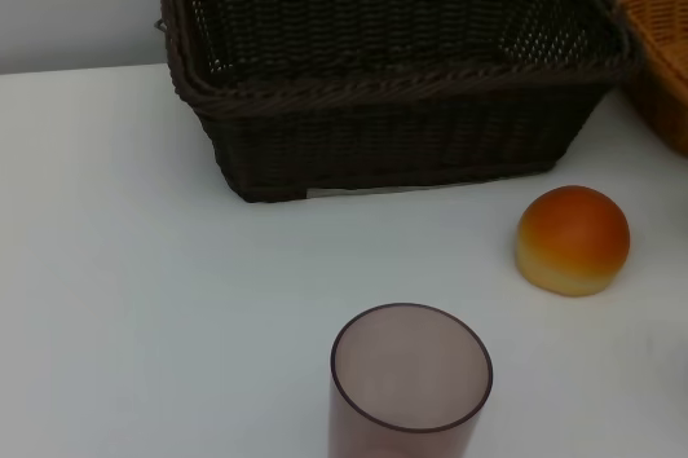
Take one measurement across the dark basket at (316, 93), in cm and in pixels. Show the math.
Real size ≈ 25.3 cm
Edge pixels: (182, 99), (599, 99)
Size in pixels = 599 - 182 = 417 px
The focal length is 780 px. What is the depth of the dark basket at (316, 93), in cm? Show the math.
Depth = focal length × real size / size in pixels = 780 × 25.3 / 417 = 47.3 cm
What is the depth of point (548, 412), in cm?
43.1
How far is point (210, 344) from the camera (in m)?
0.460
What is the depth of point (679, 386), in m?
0.441
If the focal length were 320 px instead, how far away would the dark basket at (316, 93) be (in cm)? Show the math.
Depth = focal length × real size / size in pixels = 320 × 25.3 / 417 = 19.4 cm
